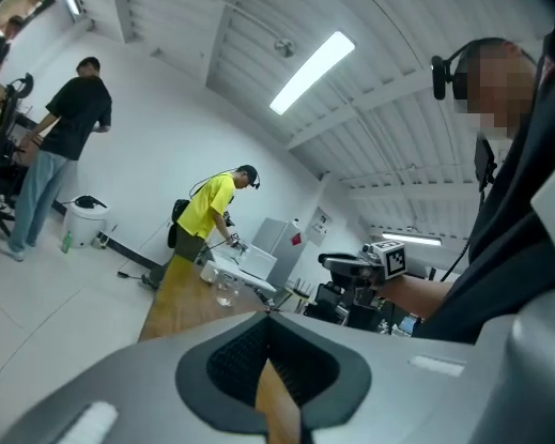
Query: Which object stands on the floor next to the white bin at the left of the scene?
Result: A green bottle
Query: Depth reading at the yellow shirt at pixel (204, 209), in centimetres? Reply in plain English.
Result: Depth: 136 centimetres.
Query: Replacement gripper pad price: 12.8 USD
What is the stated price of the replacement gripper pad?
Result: The stated price of the replacement gripper pad is 12.8 USD.
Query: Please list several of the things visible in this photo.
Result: People, ceiling lights, wooden surface, bin, headsets
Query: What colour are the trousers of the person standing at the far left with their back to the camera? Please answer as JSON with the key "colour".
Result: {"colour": "light blue"}
